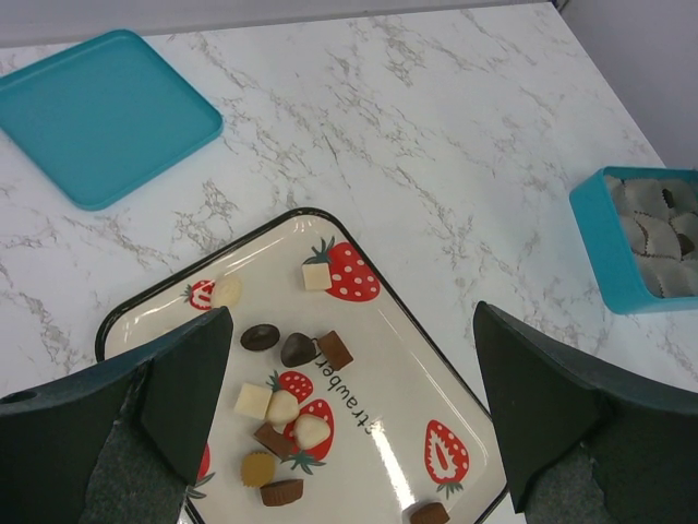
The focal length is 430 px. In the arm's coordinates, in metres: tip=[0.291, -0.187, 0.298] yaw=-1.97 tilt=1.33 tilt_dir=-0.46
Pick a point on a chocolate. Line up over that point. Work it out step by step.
Chocolate: at (333, 348)
Spot straight below the gripper: (288, 408)
Offset right in the picture ~ 0.039 m
Offset up in the picture ~ 0.056 m
Picture right, in the arm's axes = (cos(yaw), sin(yaw)) = (cos(-1.97), sin(-1.97)) = (-0.389, -0.921)
Picture up, in the arm's axes = (-sin(yaw), cos(yaw)) = (0.921, -0.389)
Move = offset right * picture right + offset up * picture up = 0.039 * (-0.389, -0.921) + 0.056 * (0.921, -0.389) = (0.036, -0.058) m
New position = tip + move = (0.291, -0.187) + (0.036, -0.058) = (0.327, -0.245) m
Distance to move = sqrt(0.036**2 + (-0.058)**2) = 0.068 m
Lined up before moving (within 0.02 m)? 0.068 >= 0.02, so no
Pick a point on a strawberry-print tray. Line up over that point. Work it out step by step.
Strawberry-print tray: at (412, 441)
Spot straight below the gripper: (288, 408)
Offset right in the picture ~ 0.123 m
Offset up in the picture ~ -0.026 m
Picture right, in the arm's axes = (cos(yaw), sin(yaw)) = (cos(-1.97), sin(-1.97)) = (-0.389, -0.921)
Picture up, in the arm's axes = (-sin(yaw), cos(yaw)) = (0.921, -0.389)
Move = offset right * picture right + offset up * picture up = 0.123 * (-0.389, -0.921) + (-0.026) * (0.921, -0.389) = (-0.072, -0.103) m
New position = tip + move = (0.291, -0.187) + (-0.072, -0.103) = (0.219, -0.290) m
Distance to move = sqrt((-0.072)**2 + (-0.103)**2) = 0.126 m
Lined up before moving (within 0.02 m)? 0.126 >= 0.02, so no
